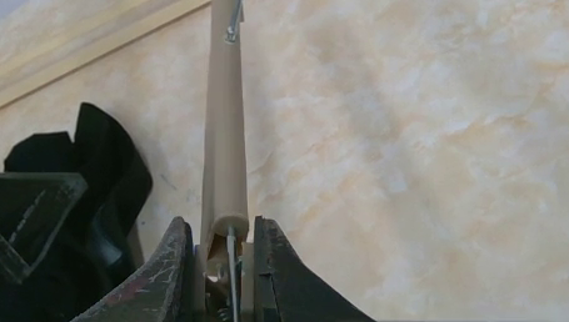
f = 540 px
What's the range from the camera to point (18, 190)?
From the lens, point (18, 190) is about 31.9 centimeters away.
What's the camera depth reading for point (181, 29)?
The camera's distance to point (181, 29) comes out to 52.7 centimeters.
depth of point (50, 14)
The estimated depth of point (50, 14) from the camera is 63.5 centimeters.
Depth of point (549, 106) from the viewer?
The distance from the camera to point (549, 106) is 35.4 centimeters.
Compute the depth of point (188, 277) in camera coordinates.
Point (188, 277) appears at a camera distance of 10.7 centimeters.
